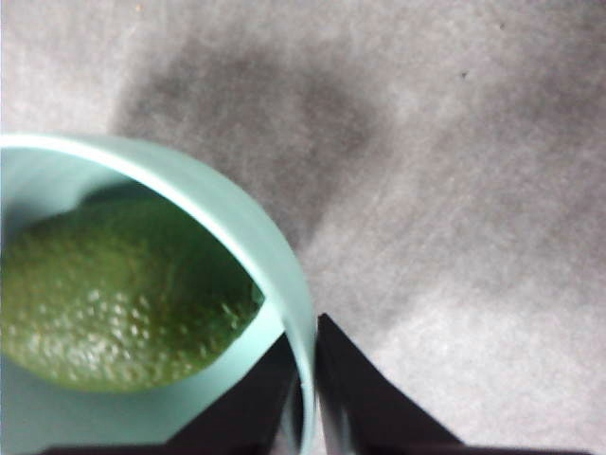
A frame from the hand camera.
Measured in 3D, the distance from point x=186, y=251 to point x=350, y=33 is 7.4 centimeters.
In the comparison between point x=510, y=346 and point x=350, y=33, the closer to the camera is point x=350, y=33.
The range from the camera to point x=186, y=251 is 11.3 centimeters.
